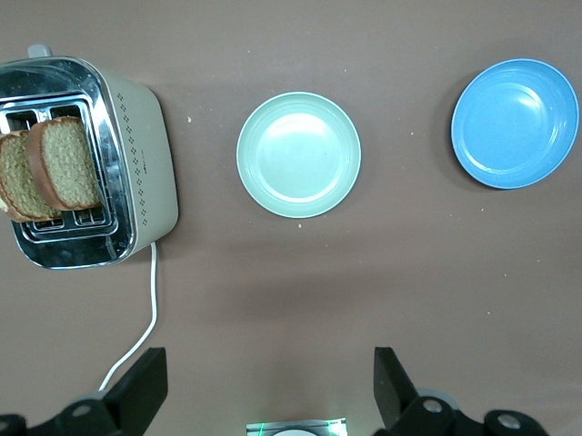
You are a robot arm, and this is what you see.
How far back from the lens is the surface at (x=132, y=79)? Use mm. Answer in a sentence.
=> The surface at (x=132, y=79) has a depth from the camera of 566 millimetres.
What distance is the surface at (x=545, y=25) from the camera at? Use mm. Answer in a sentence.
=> Looking through the camera, the surface at (x=545, y=25) is about 541 millimetres away.
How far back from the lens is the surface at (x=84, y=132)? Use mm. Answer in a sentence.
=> The distance from the camera to the surface at (x=84, y=132) comes out to 422 millimetres.
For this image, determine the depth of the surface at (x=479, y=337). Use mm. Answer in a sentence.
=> In this image, the depth of the surface at (x=479, y=337) is roughly 644 millimetres.
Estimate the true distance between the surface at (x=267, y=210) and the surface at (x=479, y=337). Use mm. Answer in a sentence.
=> The distance from the surface at (x=267, y=210) to the surface at (x=479, y=337) is 453 millimetres.
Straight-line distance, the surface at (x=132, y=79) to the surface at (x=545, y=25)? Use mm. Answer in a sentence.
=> The straight-line distance between the surface at (x=132, y=79) and the surface at (x=545, y=25) is 654 millimetres.
